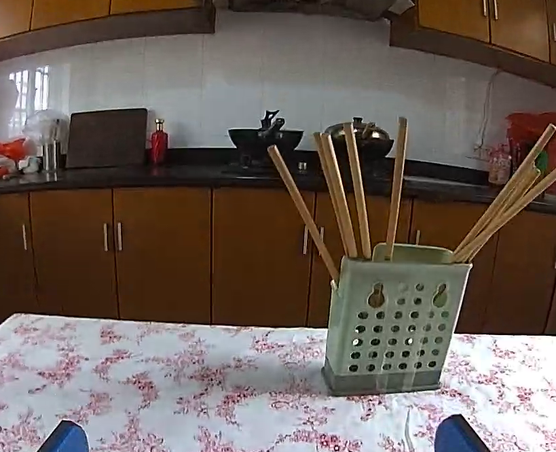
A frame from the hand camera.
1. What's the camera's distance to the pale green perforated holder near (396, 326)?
15.3 in.
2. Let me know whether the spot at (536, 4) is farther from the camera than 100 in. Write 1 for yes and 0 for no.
0
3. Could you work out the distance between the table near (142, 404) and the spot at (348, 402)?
7.9 in.
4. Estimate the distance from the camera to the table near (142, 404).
13.9 in.
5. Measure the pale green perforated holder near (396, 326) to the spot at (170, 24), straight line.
72.8 in.
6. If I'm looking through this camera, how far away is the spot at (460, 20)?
64.5 in.
